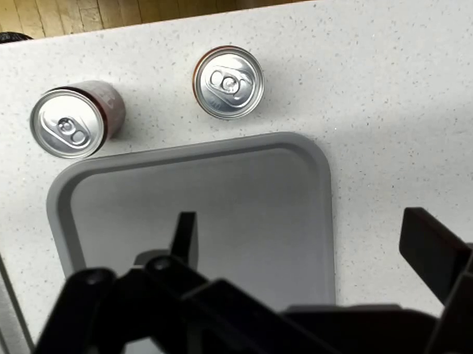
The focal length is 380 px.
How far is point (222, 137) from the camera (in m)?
0.411
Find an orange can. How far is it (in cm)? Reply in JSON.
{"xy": [228, 83], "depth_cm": 29.1}
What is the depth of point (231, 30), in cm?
37.9
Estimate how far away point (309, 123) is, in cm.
41.7
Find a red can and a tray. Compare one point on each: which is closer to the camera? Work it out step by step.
Red can: pixel (72, 123), depth ≈ 29.2 cm
Tray: pixel (210, 207), depth ≈ 43.3 cm
Compare the depths: 29.2 < 43.3
Closer to the camera: red can
